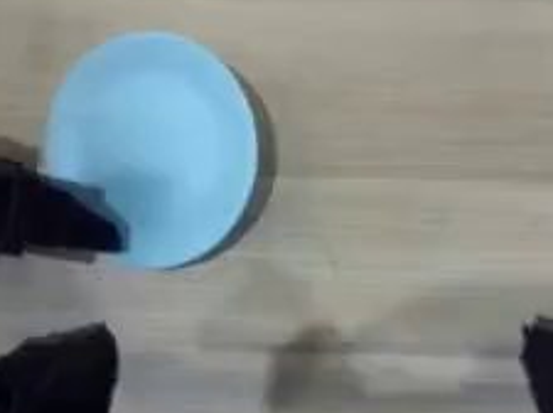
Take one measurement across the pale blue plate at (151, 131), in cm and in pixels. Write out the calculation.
True span ≈ 11.2 cm
Edges: (83, 57), (232, 230)
Apparent span = √((232 − 83)² + (230 − 57)²) = 228 px
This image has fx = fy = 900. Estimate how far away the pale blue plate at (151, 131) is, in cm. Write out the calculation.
Distance from the camera = focal length × true span / apparent span = 900 × 11.2 / 228 = 44.2 cm
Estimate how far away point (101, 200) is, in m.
0.437
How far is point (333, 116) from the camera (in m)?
0.455
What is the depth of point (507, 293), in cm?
44.6
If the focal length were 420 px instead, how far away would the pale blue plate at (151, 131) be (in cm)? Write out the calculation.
Distance from the camera = focal length × true span / apparent span = 420 × 11.2 / 228 = 20.6 cm
